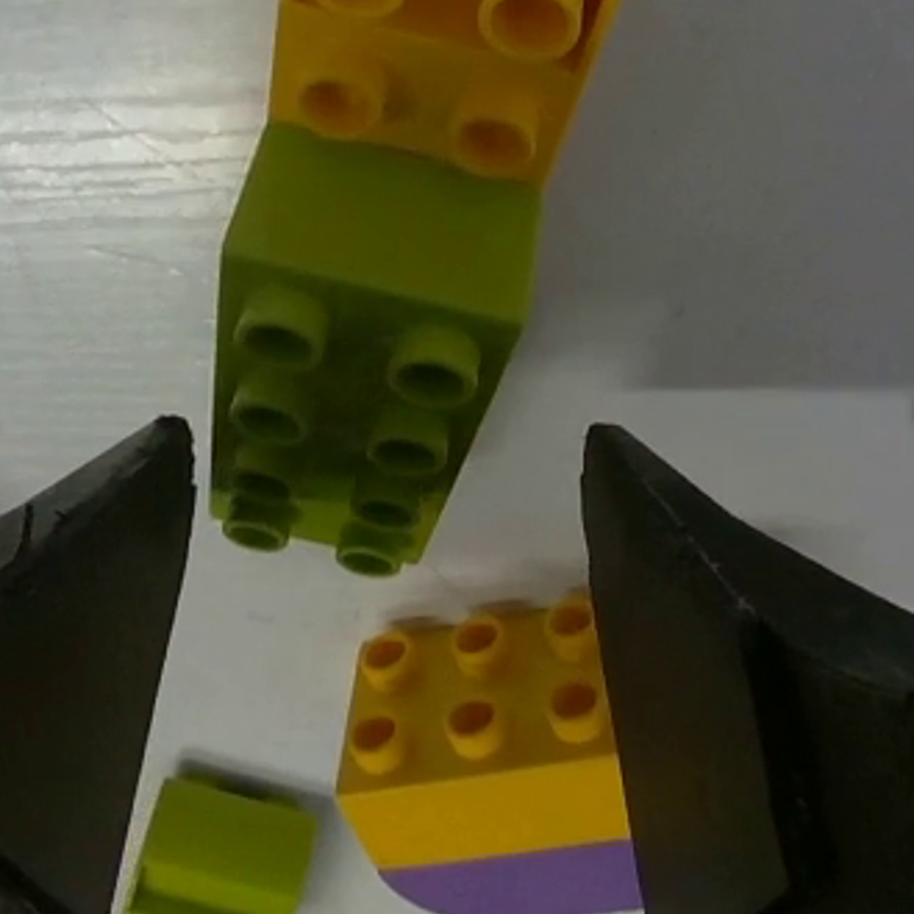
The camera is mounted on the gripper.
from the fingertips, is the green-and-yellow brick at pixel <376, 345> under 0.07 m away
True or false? true
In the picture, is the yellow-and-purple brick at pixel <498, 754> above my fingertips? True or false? false
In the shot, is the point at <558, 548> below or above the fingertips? below
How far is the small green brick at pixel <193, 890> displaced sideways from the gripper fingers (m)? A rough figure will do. left: 0.04 m
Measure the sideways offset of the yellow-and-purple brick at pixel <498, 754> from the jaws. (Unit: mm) right: 17 mm
